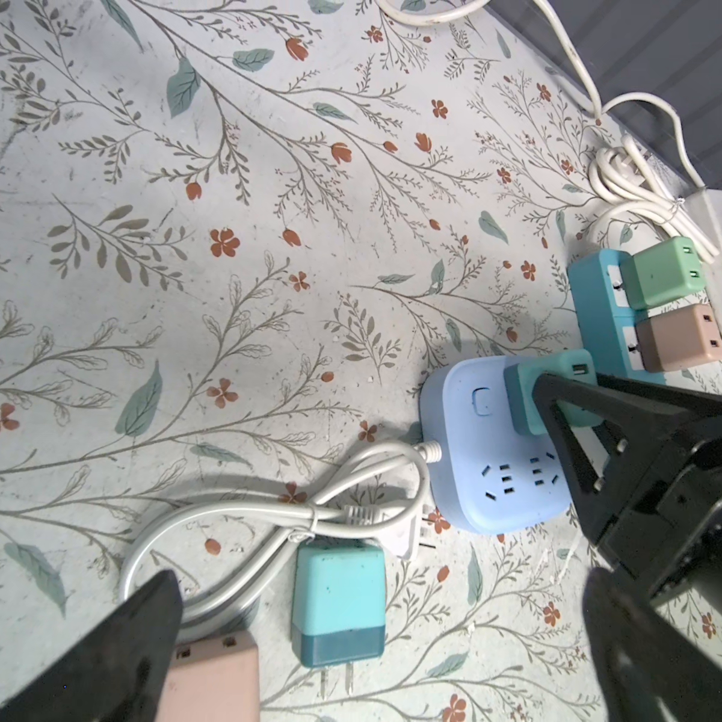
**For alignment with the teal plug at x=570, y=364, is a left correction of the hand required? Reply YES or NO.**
NO.

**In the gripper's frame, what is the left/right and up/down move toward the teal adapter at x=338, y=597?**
Left by 1.8cm, down by 9.0cm.

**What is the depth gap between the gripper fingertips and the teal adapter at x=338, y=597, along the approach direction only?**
6.2cm.

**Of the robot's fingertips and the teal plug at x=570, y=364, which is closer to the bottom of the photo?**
The robot's fingertips.

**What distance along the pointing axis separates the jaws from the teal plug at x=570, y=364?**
13.6cm.

